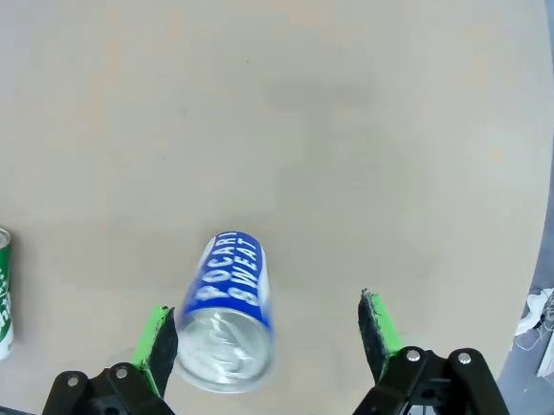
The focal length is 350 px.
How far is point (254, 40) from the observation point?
251 mm

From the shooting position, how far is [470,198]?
0.985 feet

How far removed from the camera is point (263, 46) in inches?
9.94

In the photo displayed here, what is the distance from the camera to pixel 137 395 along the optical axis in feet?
0.278

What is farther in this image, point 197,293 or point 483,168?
point 483,168

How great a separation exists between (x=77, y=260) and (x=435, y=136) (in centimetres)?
34.3

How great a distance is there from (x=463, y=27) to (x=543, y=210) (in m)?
0.227

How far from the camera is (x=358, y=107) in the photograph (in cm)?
27.1

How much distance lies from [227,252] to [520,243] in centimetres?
32.2

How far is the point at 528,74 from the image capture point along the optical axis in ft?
0.918

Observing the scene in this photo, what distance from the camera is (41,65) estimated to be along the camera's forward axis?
0.233 meters

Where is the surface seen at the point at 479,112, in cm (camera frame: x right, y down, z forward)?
(19.4, -9.2, 28.3)

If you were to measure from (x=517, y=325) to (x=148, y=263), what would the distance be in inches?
17.25

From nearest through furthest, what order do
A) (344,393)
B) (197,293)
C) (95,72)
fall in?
(197,293), (95,72), (344,393)

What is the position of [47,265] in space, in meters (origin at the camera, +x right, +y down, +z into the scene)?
(-0.217, 0.054, 0.273)

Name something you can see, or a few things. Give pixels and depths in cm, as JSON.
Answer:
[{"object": "blue can", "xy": [228, 305], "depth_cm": 15.7}]

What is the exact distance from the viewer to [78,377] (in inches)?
3.47

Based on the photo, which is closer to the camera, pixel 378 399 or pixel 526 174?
pixel 378 399
